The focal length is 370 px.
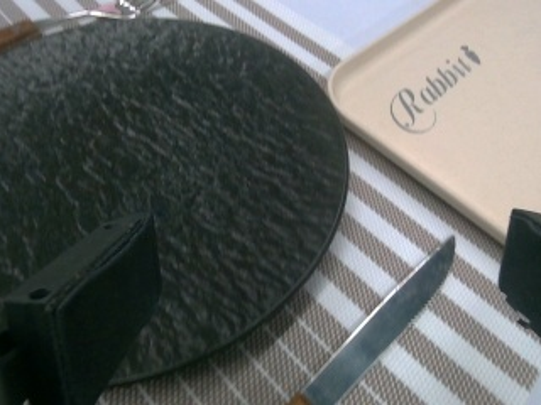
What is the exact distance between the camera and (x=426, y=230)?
0.184 metres

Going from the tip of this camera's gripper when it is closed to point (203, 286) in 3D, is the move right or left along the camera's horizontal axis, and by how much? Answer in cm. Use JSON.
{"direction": "left", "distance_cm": 4.4}

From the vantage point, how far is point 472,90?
0.234 meters

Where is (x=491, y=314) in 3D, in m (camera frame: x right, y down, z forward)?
(0.100, 0.051, 0.160)

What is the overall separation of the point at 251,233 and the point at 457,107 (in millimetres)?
159

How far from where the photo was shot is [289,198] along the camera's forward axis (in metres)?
0.174

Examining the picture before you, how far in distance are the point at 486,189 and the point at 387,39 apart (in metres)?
0.123

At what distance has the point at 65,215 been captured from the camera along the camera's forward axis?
17.3cm

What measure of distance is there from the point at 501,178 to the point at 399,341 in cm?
11.3

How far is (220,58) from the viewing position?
22.2 centimetres

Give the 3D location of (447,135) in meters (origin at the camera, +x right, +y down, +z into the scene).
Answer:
(0.106, -0.040, 0.213)

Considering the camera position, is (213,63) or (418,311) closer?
(418,311)

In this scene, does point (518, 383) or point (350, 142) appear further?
point (350, 142)

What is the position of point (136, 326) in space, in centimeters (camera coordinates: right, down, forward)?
(-2.7, 2.6, 7.6)

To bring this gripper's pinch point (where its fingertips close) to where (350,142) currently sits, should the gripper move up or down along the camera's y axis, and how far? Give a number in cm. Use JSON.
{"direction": "up", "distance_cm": 4.2}

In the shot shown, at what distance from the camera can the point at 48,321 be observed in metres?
0.055

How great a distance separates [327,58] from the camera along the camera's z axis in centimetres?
25.0

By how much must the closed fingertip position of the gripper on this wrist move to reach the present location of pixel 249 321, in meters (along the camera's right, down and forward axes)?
(-0.024, 0.038, 0.026)

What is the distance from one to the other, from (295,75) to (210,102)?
5.1cm

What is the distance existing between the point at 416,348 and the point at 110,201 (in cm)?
15.4

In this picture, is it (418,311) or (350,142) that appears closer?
(418,311)

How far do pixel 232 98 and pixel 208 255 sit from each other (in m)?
0.096

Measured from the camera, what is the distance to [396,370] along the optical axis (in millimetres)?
148

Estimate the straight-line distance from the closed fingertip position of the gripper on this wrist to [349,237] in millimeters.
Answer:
73

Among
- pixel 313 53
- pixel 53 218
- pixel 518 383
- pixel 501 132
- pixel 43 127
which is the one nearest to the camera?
pixel 518 383

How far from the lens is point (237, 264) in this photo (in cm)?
15.7

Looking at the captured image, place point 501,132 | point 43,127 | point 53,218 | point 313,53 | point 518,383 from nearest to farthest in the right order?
point 518,383 → point 53,218 → point 43,127 → point 501,132 → point 313,53
